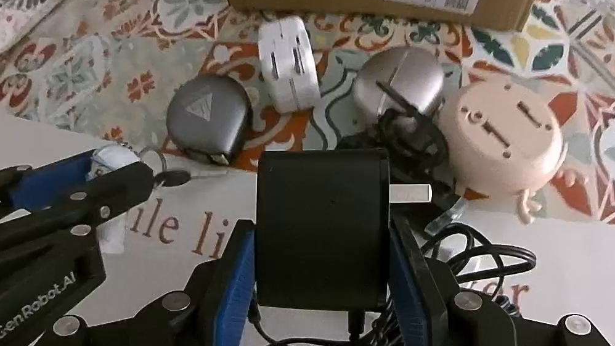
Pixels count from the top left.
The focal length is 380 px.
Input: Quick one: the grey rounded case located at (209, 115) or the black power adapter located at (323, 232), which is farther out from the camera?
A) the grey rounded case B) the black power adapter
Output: A
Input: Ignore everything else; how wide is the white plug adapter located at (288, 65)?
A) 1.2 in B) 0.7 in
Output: A
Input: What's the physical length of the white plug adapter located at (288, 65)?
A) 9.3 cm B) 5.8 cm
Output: B
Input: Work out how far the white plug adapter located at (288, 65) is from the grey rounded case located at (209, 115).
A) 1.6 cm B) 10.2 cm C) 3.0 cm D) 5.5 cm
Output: D
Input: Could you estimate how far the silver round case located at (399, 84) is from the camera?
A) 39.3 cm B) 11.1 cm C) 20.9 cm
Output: C
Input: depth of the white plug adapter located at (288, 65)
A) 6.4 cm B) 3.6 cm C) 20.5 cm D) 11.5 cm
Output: C
